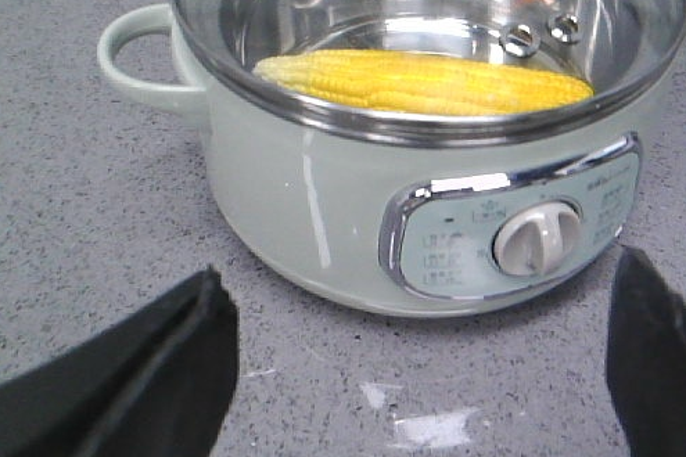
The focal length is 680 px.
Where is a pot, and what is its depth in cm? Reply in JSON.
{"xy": [388, 212], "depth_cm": 26.8}
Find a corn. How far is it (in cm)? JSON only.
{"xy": [391, 81], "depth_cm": 33.8}
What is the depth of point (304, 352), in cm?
33.2
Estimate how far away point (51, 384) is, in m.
0.074
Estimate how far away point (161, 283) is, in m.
0.358
